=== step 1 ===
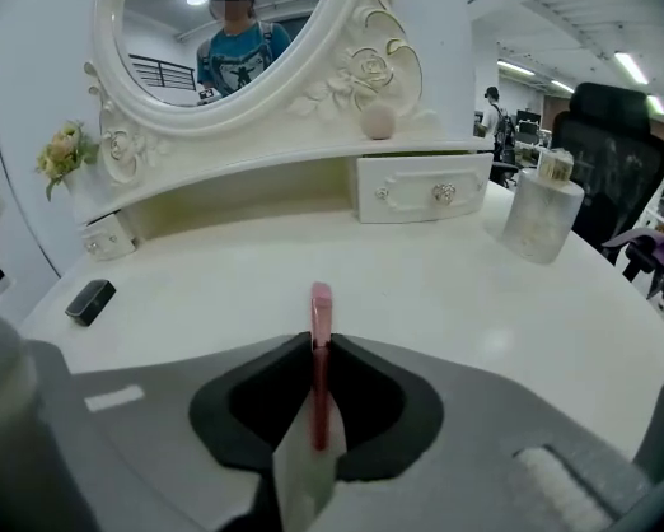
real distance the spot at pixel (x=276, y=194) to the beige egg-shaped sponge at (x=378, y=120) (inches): 8.5
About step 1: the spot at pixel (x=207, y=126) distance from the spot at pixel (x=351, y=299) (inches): 13.5
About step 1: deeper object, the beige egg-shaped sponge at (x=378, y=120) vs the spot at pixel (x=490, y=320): beige egg-shaped sponge at (x=378, y=120)
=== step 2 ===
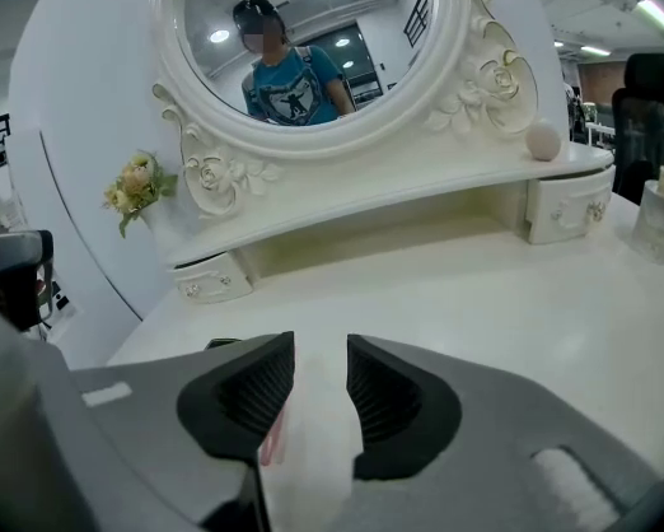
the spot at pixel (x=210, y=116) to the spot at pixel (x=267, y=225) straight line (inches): 9.0
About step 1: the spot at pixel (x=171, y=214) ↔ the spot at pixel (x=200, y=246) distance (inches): 7.8
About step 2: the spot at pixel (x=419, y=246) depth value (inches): 10.0
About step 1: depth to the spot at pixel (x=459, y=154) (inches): 6.8
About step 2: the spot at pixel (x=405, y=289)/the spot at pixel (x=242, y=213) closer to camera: spot at pixel (x=405, y=289)
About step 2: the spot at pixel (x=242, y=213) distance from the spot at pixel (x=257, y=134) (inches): 6.1
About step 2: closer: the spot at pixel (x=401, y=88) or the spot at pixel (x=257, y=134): spot at pixel (x=401, y=88)
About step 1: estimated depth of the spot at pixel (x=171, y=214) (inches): 12.7
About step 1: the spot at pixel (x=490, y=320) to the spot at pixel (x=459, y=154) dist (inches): 6.8
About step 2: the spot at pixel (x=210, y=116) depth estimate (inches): 9.0
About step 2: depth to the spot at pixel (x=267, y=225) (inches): 9.2
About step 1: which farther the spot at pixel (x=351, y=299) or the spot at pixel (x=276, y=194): spot at pixel (x=276, y=194)
